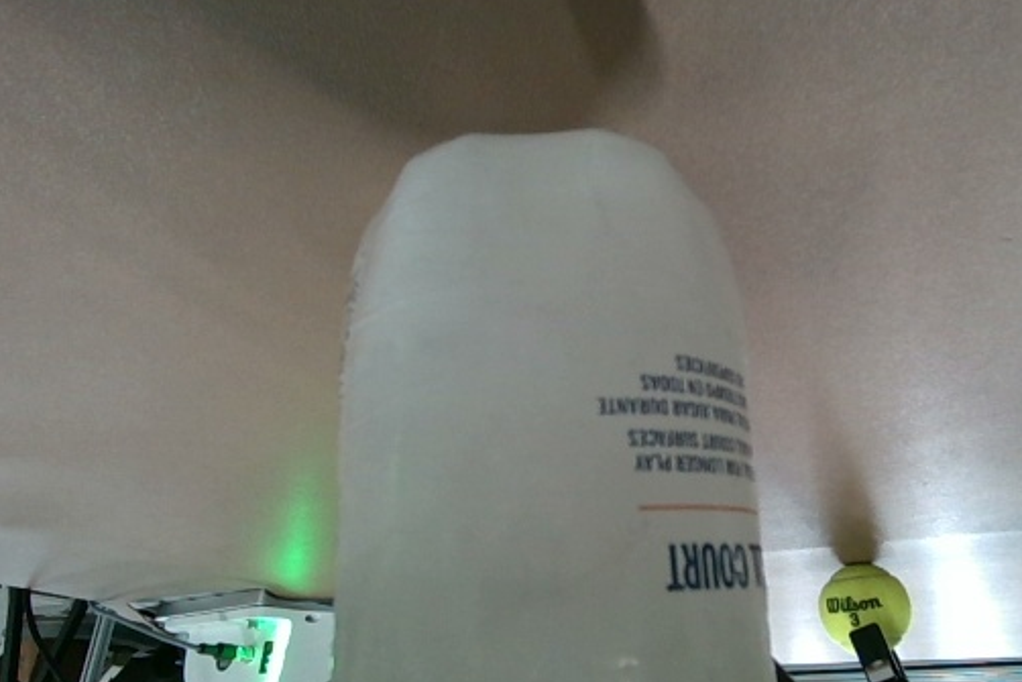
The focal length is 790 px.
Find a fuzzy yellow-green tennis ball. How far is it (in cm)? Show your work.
Pixel: (862, 597)
Edge pixels: (819, 610), (908, 602)
Span in the image = sqrt((908 - 819)^2 + (610 - 602)^2) = 89 px
True span ≈ 6.5 cm
Distance from the camera = focal length * true span / span in the image = 790 * 6.5 / 89 = 57.7 cm
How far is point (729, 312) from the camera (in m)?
0.133
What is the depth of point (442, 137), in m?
0.184
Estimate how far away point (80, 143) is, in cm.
18.5
